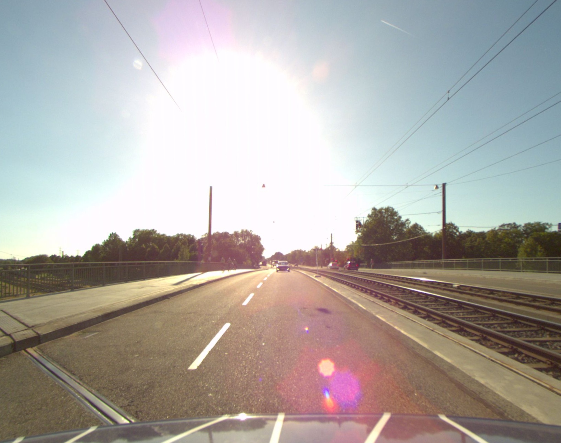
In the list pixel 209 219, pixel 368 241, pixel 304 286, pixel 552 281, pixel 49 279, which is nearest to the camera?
pixel 49 279

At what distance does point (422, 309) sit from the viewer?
28.5ft

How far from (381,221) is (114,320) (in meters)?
67.8

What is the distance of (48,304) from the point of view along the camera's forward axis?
9913mm

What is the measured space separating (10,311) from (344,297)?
10.1 m

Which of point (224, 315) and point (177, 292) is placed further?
point (177, 292)

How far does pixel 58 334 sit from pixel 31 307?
14.7 feet

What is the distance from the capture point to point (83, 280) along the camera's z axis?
14.3 metres

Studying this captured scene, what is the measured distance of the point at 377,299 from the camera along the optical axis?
35.2ft

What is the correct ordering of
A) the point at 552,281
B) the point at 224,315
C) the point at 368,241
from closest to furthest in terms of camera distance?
the point at 224,315
the point at 552,281
the point at 368,241

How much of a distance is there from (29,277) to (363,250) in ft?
219

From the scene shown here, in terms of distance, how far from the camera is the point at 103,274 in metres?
16.1

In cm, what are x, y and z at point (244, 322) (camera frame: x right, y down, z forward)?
(-91, 254, 767)

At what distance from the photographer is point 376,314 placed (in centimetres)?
738

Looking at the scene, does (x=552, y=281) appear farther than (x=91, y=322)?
Yes

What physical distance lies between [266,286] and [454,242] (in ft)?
237

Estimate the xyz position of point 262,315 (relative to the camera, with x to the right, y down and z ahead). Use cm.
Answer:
(-50, 264, 862)

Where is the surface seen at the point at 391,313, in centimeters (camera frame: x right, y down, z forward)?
(272, 224, 744)

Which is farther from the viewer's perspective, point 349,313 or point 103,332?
point 349,313

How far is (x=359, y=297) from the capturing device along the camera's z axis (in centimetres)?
1036

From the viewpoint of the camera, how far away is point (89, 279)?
578 inches

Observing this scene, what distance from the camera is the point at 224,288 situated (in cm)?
1646

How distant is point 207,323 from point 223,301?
3.91m
